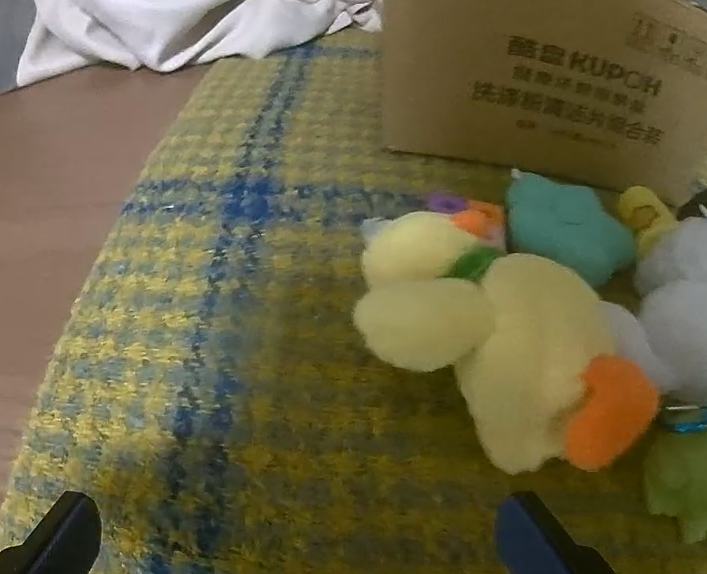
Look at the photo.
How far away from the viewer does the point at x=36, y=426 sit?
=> 164 millimetres
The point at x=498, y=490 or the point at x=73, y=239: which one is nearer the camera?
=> The point at x=498, y=490
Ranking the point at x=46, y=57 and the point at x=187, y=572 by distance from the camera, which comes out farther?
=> The point at x=46, y=57
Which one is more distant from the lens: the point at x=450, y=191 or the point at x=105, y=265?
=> The point at x=450, y=191
